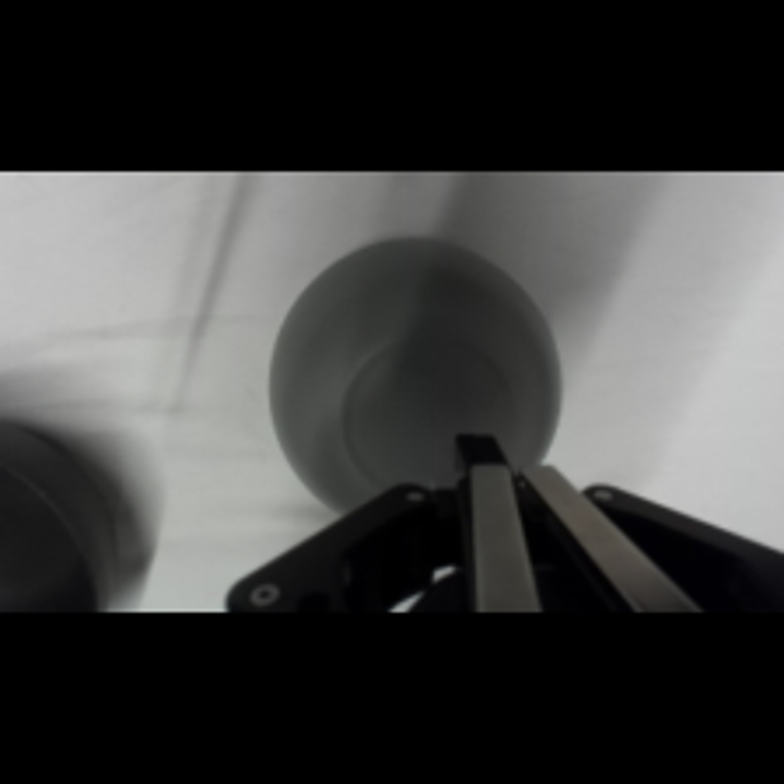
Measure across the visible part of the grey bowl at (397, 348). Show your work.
Real size ≈ 14.3 cm
Edges: (272, 399), (547, 332)
Size in the image = √((547 - 272)² + (399 - 332)²) = 283 px
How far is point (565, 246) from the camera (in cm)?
24.5
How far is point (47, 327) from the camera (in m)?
0.231
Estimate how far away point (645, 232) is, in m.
0.247
